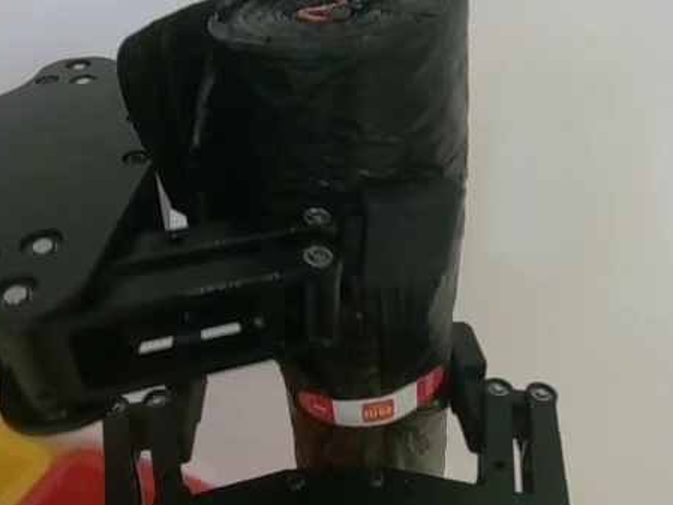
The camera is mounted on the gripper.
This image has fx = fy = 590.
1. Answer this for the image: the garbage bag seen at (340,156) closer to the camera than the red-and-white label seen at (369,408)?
yes
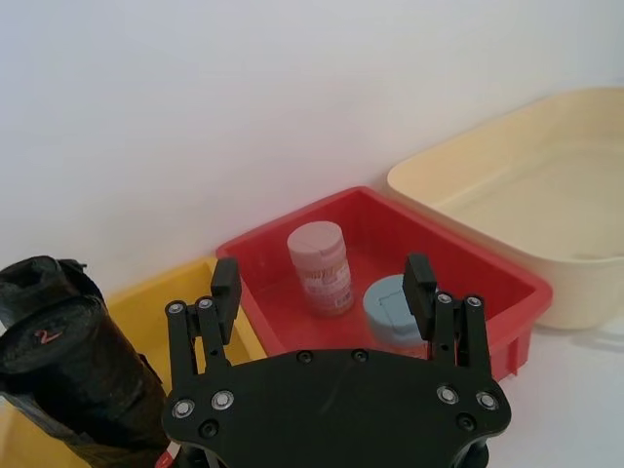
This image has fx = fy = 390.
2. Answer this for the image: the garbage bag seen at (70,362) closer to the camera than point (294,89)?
yes
